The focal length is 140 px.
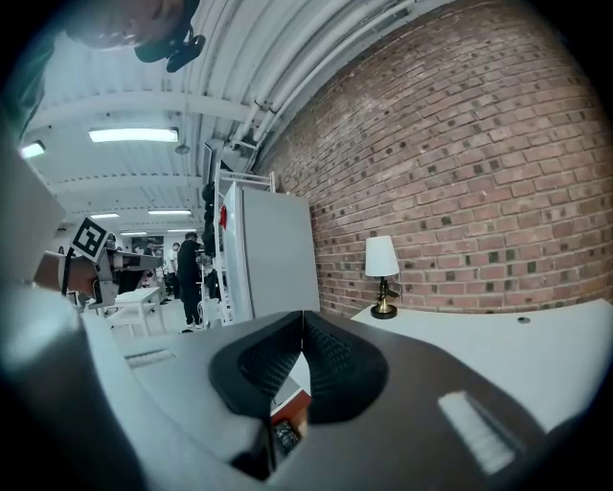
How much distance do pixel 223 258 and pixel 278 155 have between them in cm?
130.0

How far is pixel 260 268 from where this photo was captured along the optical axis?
777 millimetres

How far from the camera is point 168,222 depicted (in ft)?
12.486

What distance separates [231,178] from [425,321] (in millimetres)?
1732

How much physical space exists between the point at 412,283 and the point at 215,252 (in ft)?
4.429

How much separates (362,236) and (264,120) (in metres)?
1.510

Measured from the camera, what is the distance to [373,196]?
72.8 centimetres

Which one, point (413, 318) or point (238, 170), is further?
point (238, 170)

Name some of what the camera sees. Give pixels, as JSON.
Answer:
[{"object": "brown drawer", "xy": [290, 407]}]

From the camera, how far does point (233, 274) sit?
0.822 metres

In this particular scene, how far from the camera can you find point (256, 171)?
2.192 m

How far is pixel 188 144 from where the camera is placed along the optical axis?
5.464 ft

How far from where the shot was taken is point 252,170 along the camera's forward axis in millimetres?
2220

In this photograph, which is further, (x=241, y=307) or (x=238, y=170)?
(x=238, y=170)

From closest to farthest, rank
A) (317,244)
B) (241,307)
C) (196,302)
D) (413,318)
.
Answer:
(413,318) < (241,307) < (317,244) < (196,302)

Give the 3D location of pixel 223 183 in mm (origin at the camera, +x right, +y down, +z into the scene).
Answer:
(-775, -563, 1292)

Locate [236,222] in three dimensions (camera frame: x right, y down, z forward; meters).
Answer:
(-0.343, -0.090, 0.721)

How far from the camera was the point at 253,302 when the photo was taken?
72.5 cm
